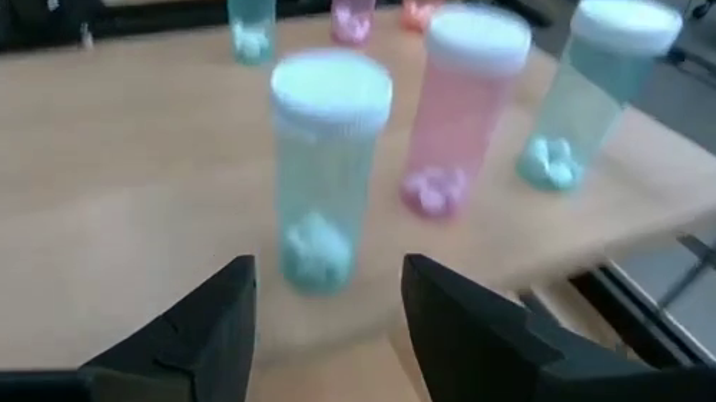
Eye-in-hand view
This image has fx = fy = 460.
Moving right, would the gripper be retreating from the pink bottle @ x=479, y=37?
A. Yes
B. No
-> B.
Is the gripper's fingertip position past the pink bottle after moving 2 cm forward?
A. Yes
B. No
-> B.
